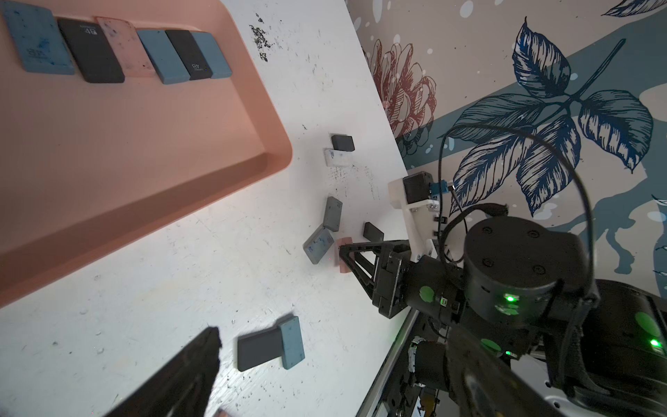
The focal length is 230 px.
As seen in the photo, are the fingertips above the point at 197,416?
Yes.

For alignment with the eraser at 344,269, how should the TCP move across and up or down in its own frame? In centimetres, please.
You'd move 1.8 cm to the right and 14.0 cm down.

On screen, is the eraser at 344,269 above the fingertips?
Yes.

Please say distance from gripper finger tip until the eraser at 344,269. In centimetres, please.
I estimate 24.2 cm.

